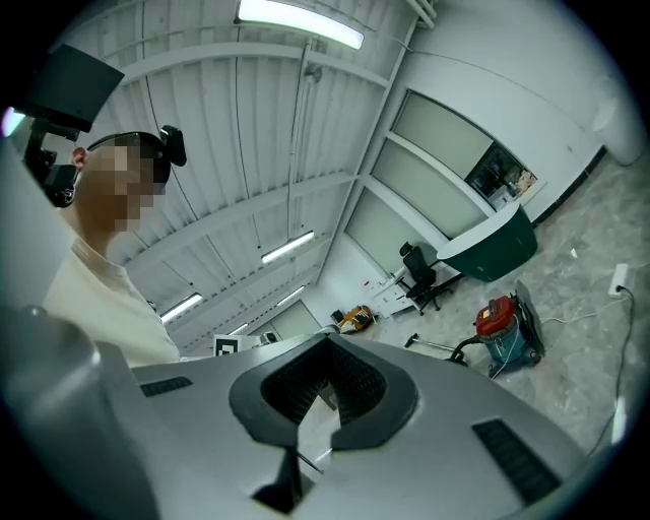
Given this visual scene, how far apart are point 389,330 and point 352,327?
1943 mm

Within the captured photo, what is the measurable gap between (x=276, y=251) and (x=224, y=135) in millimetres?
1923

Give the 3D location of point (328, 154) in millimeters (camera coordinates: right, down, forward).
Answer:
(62, -1691, 2166)

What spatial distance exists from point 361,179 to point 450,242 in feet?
6.642

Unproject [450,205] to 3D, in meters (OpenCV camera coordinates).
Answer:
(1.992, -0.872, 1.955)

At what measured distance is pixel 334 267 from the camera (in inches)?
207.79

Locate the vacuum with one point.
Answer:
[505,330]

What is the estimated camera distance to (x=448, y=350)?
114.3cm

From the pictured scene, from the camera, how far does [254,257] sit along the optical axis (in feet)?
9.594

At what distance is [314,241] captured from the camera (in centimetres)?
406.7

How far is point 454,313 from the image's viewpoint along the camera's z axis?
62.21 inches

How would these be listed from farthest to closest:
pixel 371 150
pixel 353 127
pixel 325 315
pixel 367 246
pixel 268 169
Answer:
pixel 325 315, pixel 367 246, pixel 371 150, pixel 353 127, pixel 268 169

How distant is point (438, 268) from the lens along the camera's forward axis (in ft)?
8.072

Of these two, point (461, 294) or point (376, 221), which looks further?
point (376, 221)

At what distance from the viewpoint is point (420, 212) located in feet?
7.939

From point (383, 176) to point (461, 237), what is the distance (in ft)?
5.725

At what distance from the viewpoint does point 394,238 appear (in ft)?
10.251
